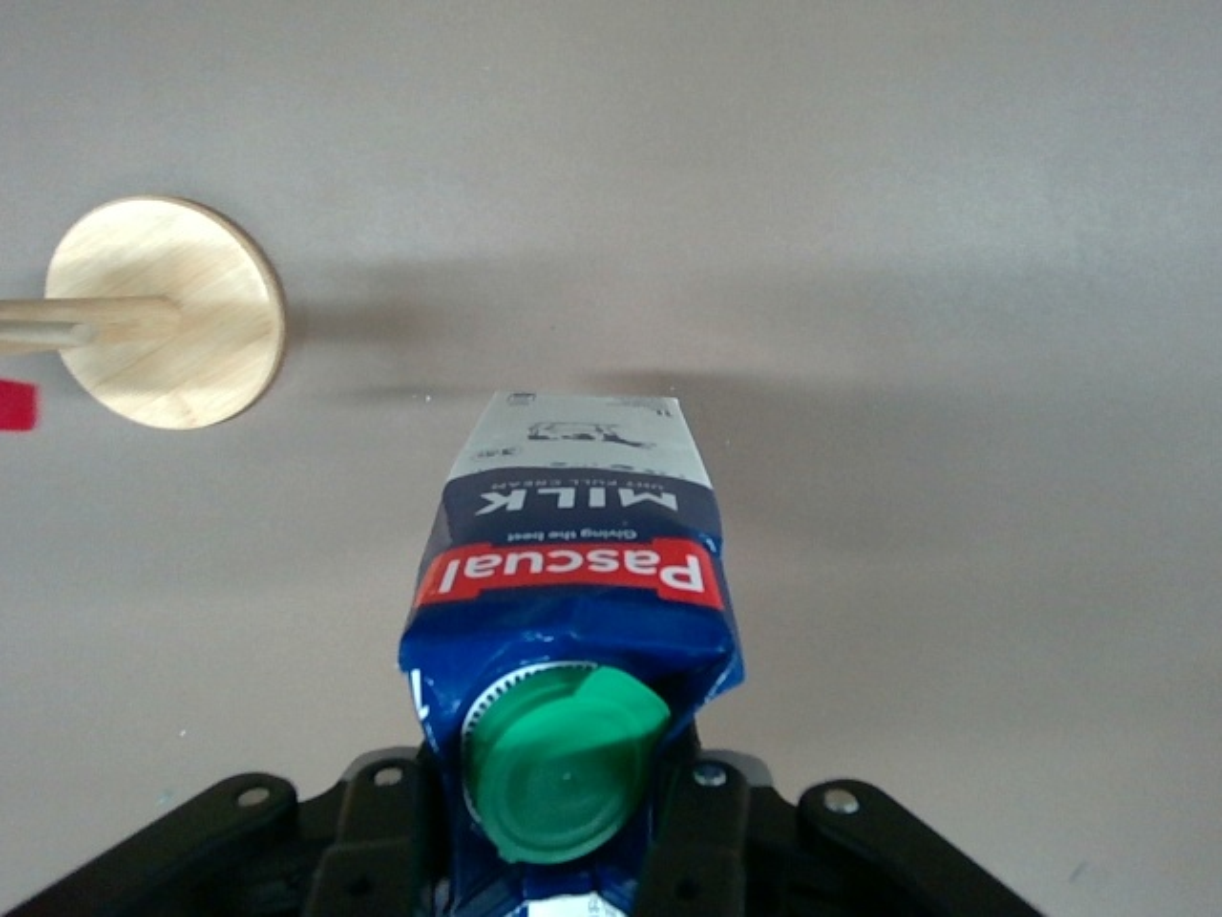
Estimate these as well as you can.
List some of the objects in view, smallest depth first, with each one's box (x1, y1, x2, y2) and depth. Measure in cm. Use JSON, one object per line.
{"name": "red object", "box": [0, 380, 38, 432], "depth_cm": 18.5}
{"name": "wooden mug holder", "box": [0, 197, 284, 430], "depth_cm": 39.2}

